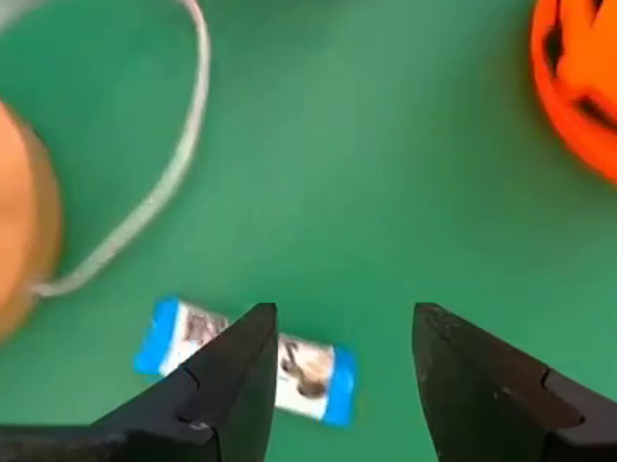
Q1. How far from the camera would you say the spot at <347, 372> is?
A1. about 0.224 meters

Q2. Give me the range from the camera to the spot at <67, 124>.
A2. about 0.229 meters

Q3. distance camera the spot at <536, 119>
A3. about 0.262 meters

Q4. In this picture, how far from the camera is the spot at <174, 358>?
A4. about 0.215 meters

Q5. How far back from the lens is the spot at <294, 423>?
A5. about 0.226 meters

